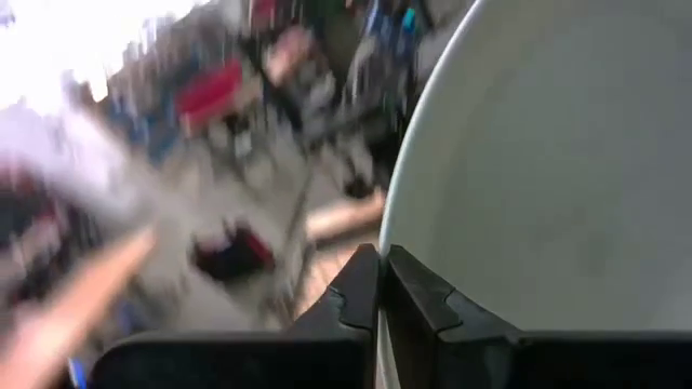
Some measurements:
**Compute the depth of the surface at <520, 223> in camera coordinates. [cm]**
13.9 cm

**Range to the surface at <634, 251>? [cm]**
14.1 cm

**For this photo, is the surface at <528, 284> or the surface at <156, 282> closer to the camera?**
The surface at <528, 284>

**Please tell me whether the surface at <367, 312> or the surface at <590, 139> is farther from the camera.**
The surface at <590, 139>

